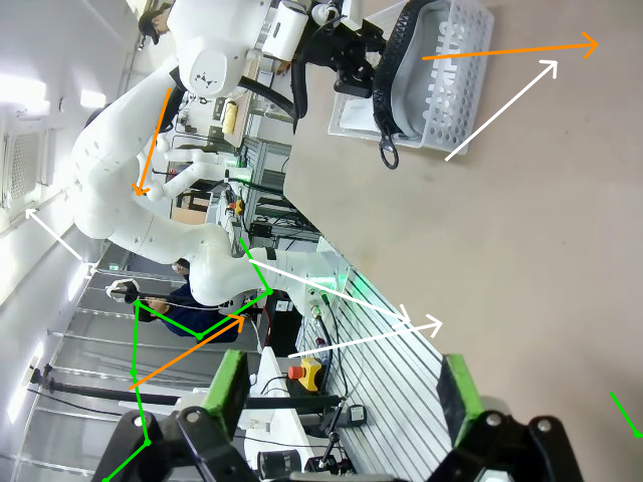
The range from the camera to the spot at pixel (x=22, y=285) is 224.1 centimetres.
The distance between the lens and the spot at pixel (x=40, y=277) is 255.2 centimetres.
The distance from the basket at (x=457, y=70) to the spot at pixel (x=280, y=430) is 107.1 centimetres.
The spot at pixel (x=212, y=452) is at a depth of 8.2 centimetres.
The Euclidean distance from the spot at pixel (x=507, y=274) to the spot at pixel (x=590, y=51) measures 23.8 centimetres.
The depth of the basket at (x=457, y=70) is 35.5 centimetres.
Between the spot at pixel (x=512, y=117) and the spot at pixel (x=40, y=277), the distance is 354.4 centimetres.
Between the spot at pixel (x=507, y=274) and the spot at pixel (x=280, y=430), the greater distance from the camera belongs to the spot at pixel (x=280, y=430).
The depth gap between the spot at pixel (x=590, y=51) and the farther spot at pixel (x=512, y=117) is 9.9 centimetres.
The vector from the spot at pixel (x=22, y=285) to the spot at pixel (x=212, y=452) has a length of 326.0 centimetres.
